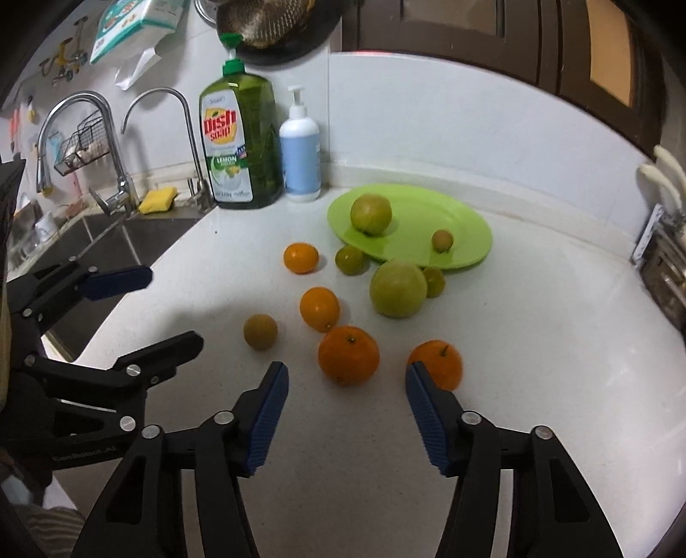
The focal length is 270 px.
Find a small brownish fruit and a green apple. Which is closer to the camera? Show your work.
Small brownish fruit: pixel (260, 332), depth ≈ 19.3 cm
Green apple: pixel (371, 213), depth ≈ 28.9 cm
Compare the depths: 19.3 < 28.9
Closer: small brownish fruit
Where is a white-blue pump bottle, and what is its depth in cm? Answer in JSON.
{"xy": [300, 150], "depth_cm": 33.5}
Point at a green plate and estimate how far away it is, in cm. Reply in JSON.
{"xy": [463, 223], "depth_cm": 33.9}
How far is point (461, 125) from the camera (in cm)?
32.9
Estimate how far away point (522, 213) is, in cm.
38.4
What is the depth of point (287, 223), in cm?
35.2
